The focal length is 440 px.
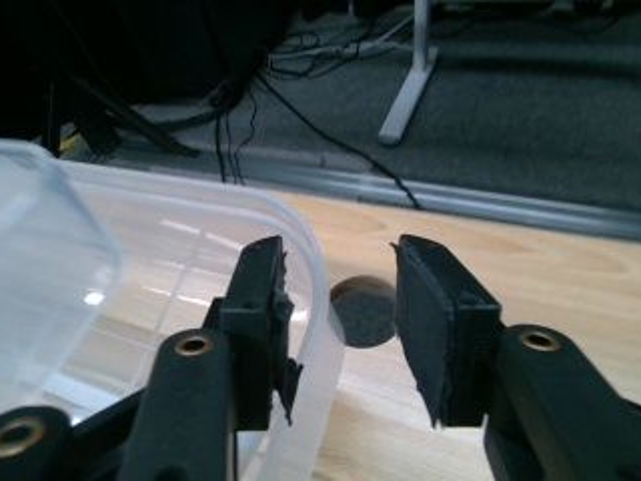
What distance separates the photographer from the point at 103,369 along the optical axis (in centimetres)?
26.3

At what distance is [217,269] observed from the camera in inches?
11.37

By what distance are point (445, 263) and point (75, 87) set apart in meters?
1.40

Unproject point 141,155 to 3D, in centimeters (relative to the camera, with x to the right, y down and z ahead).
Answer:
(-62.0, -29.4, 148.1)

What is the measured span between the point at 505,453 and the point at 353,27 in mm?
1963

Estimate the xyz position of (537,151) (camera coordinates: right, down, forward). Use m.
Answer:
(0.600, -0.247, 1.220)

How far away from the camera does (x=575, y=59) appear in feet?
4.71

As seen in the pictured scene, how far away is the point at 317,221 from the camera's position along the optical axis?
0.31m

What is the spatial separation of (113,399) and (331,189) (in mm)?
1043

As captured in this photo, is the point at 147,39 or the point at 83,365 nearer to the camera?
the point at 83,365

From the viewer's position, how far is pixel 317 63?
5.519ft

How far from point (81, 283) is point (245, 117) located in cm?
132.1

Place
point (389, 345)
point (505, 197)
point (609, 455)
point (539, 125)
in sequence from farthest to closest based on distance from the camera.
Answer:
1. point (539, 125)
2. point (505, 197)
3. point (389, 345)
4. point (609, 455)

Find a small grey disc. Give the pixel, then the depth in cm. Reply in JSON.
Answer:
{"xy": [365, 313], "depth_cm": 26.5}

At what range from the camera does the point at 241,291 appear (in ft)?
0.26

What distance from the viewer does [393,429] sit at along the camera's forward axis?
0.723 ft

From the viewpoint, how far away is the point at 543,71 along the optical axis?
1.43 meters
